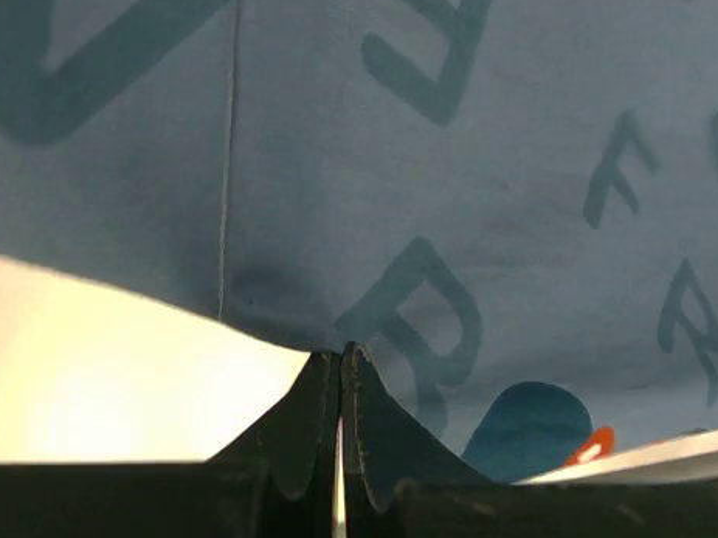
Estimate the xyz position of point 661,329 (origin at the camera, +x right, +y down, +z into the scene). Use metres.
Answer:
(0.134, 0.027, 0.272)

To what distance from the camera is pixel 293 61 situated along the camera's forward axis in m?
0.173

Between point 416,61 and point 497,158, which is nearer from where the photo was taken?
point 416,61

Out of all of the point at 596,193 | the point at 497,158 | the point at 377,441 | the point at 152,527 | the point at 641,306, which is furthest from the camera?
the point at 641,306

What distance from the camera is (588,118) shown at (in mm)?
218

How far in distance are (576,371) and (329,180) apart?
141 mm

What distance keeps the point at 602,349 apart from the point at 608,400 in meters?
0.027

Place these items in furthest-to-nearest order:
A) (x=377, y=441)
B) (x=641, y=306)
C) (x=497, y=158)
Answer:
(x=641, y=306), (x=497, y=158), (x=377, y=441)

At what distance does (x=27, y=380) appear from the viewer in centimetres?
22.7

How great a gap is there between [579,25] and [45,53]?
162 millimetres

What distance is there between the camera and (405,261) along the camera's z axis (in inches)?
8.29

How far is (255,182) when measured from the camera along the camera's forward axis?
18.6 cm

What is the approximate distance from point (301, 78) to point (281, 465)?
0.419 feet

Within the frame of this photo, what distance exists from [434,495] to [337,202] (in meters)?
0.164

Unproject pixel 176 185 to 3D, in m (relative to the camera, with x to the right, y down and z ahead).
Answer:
(-0.056, -0.026, 0.184)

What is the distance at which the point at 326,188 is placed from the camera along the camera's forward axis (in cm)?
19.1

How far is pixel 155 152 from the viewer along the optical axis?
0.178 m

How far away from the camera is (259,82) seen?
6.81 inches

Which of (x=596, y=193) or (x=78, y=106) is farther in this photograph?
(x=596, y=193)

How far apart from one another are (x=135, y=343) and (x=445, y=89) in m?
0.149

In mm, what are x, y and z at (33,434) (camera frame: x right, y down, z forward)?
(-134, 68, 241)

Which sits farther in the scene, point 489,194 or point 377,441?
point 489,194

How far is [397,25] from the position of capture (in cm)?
17.9
